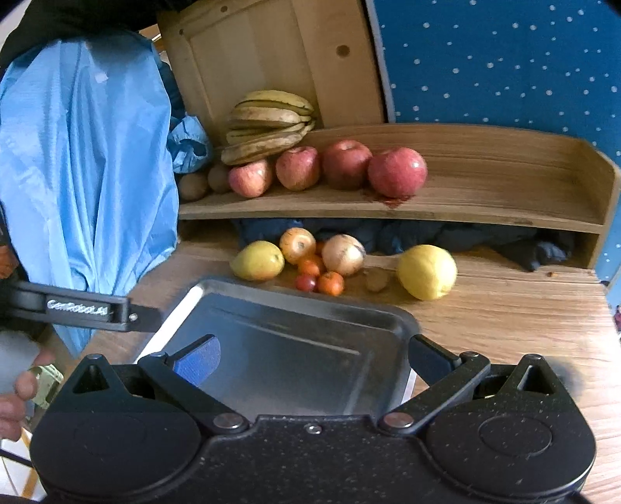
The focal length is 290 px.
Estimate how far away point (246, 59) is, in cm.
35.2
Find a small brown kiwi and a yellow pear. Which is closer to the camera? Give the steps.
Small brown kiwi: at (375, 279), depth ≈ 30.6 cm
Yellow pear: at (257, 260), depth ≈ 34.3 cm
Depths: 30.6 < 34.3
Closer to the camera: small brown kiwi
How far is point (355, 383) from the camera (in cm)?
24.0
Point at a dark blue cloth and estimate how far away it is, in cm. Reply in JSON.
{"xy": [427, 232], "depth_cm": 32.6}
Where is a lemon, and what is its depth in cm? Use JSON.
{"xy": [427, 271], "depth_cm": 26.0}
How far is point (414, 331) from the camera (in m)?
0.248
